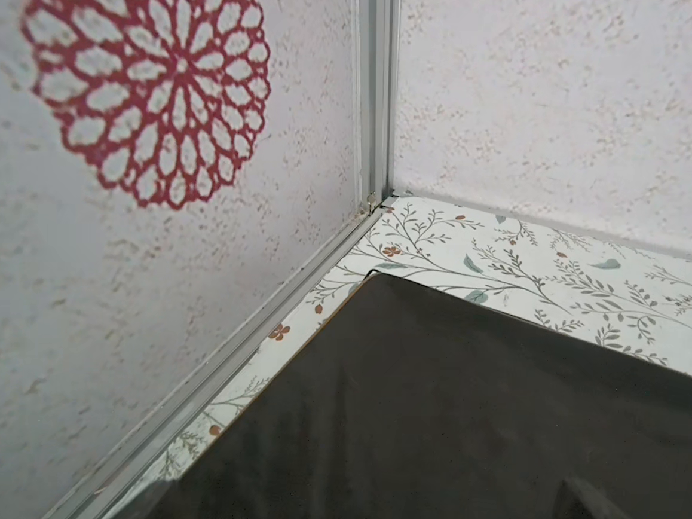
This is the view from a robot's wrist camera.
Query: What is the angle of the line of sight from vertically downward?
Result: 54 degrees
